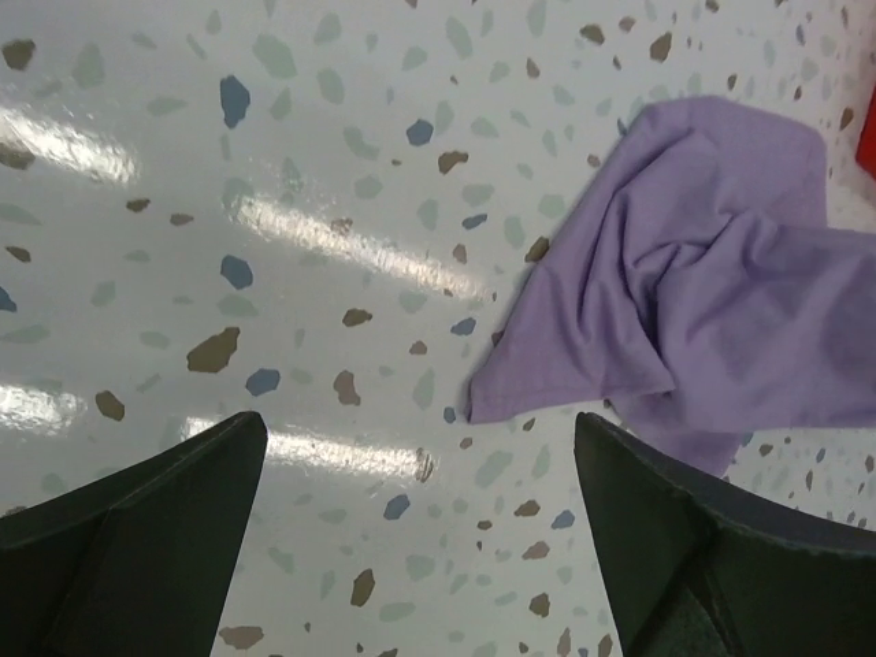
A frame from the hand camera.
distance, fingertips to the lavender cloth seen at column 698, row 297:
25.6 centimetres
